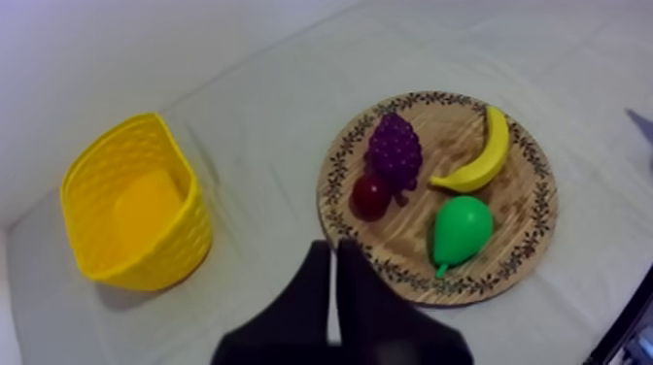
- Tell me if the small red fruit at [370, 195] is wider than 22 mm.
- Yes.
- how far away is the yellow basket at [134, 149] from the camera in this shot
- Approximately 521 mm.
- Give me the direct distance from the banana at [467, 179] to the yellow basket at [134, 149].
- Approximately 481 mm.
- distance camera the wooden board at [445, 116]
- Approximately 549 mm.
